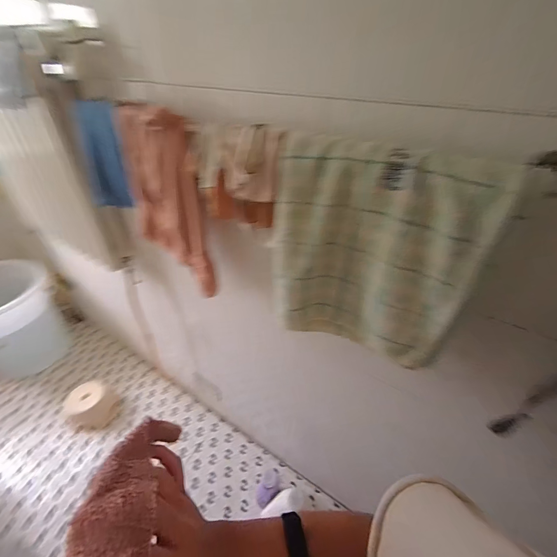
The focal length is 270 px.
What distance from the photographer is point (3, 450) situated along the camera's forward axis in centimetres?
130.8

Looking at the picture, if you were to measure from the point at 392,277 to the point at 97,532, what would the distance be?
17.16 inches

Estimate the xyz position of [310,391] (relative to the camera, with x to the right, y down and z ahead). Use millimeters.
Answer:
(141, 491, 1193)

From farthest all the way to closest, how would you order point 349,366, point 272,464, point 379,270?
point 272,464 → point 349,366 → point 379,270

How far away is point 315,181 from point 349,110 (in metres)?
0.149

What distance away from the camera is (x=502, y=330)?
1.641ft

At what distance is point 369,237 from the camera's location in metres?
0.435

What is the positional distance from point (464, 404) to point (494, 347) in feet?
0.743

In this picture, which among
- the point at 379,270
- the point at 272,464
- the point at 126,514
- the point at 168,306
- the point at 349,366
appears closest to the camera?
the point at 126,514

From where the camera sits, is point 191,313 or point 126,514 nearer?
point 126,514

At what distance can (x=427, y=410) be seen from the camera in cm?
79.7

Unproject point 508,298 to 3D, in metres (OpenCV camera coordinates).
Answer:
(0.390, 0.035, 0.465)

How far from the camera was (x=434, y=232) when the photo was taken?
37.5 cm

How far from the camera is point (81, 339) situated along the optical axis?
1742 mm

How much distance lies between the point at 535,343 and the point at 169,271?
1.039m

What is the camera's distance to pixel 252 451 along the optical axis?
1.331m

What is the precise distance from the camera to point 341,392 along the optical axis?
109.6 cm

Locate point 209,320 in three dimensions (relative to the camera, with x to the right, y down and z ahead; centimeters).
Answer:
(-29.9, 18.4, 119.5)

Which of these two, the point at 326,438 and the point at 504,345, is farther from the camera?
the point at 326,438

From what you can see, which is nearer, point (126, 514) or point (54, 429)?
point (126, 514)

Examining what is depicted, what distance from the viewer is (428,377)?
29.88 inches

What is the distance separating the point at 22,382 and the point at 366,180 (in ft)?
7.012

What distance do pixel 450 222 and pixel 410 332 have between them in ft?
0.629
